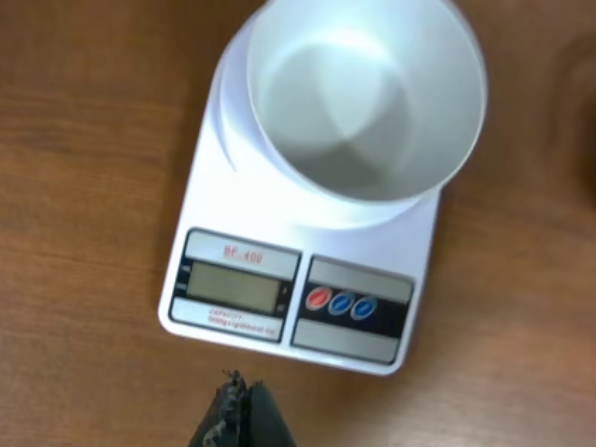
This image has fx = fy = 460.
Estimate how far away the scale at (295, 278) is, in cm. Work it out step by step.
Real span: about 15.1 cm
Edges: (190, 169), (432, 227)
Apparent span = sqrt((432 - 190)^2 + (227 - 169)^2) = 249 px
Distance = focal length * real span / apparent span = 460 * 15.1 / 249 = 27.9 cm
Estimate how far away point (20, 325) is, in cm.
26.2
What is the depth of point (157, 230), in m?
0.279
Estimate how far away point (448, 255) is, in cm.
30.8
